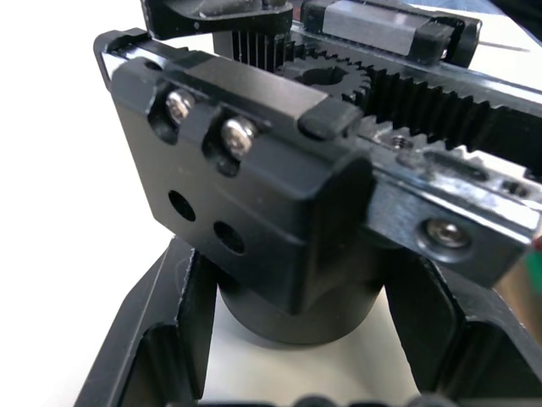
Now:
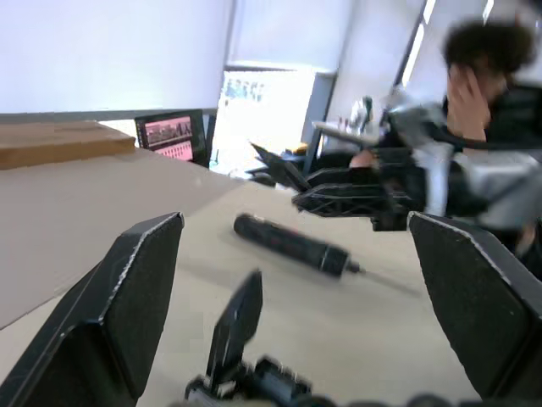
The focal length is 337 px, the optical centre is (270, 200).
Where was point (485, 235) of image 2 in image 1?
on the gripper
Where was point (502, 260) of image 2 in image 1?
on the gripper
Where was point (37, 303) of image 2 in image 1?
out of view
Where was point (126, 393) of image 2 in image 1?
on the gripper
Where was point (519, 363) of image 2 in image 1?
on the gripper
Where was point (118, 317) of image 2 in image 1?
on the gripper
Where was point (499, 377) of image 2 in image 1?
on the gripper
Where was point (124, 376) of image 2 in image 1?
on the gripper
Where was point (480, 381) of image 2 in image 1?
on the gripper
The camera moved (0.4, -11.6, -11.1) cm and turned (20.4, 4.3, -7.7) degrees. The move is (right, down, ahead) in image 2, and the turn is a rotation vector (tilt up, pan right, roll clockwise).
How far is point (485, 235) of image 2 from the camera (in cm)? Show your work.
Same point in image 1: it moves with the camera, so can't triangulate
Depth by eye ~ 7.5 cm
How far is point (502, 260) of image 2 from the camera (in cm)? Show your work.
Same point in image 1: it moves with the camera, so can't triangulate
Depth by eye ~ 6.8 cm
